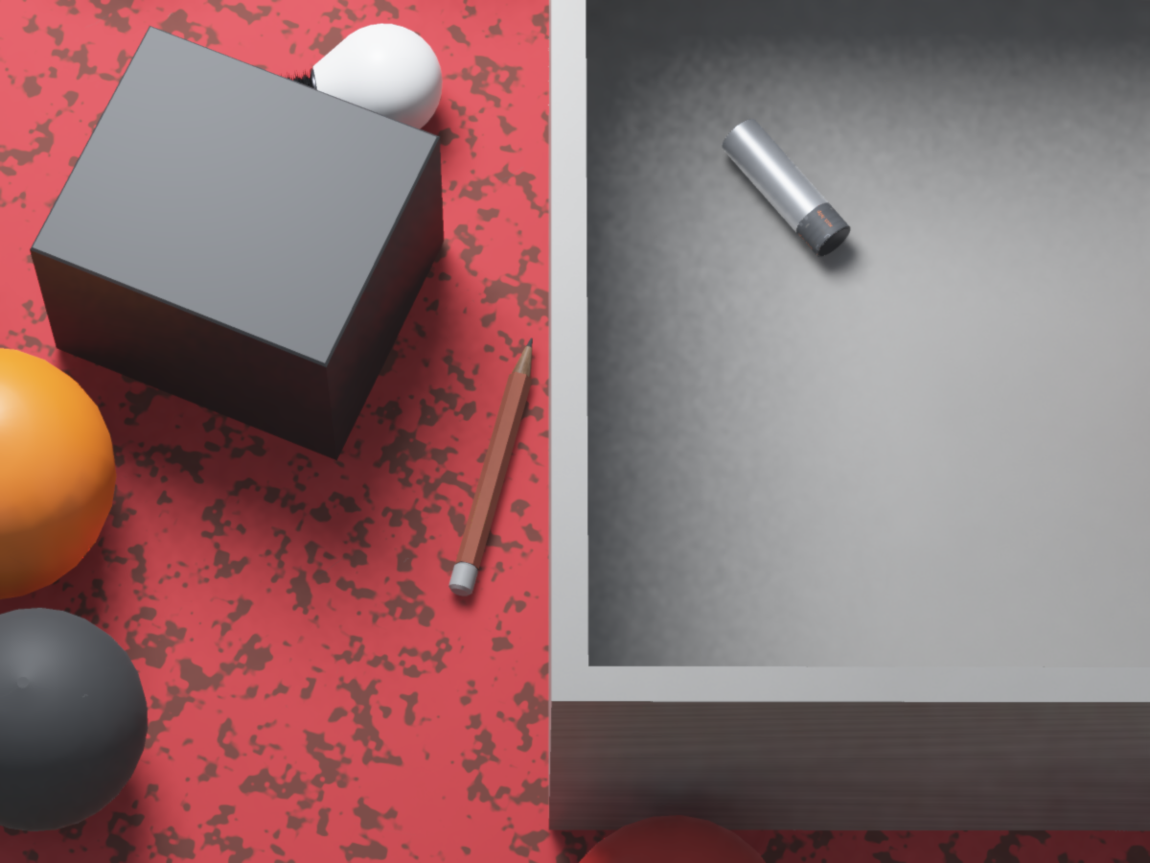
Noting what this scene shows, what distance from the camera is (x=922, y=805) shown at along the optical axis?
1.148 m

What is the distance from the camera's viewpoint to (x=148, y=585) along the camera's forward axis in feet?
3.933

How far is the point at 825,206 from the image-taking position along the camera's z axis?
4.054 feet

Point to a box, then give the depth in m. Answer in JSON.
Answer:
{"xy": [241, 241], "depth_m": 1.164}

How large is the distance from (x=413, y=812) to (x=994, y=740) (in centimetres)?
18.9

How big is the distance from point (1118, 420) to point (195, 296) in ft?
0.981

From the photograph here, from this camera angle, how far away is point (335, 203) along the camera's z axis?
1.169 metres

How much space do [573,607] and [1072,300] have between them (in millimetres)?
251

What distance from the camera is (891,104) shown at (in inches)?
49.84

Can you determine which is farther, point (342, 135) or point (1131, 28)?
point (1131, 28)

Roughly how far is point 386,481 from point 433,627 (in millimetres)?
52

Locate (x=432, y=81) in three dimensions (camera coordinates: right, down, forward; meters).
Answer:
(-0.046, -0.113, 1.239)

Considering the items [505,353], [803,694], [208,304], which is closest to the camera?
[803,694]

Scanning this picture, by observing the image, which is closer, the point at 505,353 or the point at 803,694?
the point at 803,694

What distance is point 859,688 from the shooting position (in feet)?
3.481

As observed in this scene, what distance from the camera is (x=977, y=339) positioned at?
1232mm

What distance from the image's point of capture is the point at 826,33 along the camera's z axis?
50.25 inches

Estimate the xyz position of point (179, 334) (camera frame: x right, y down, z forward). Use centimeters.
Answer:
(-12.2, -3.0, 117.4)

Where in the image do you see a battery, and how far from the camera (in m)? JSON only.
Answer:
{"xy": [786, 187], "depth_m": 1.238}
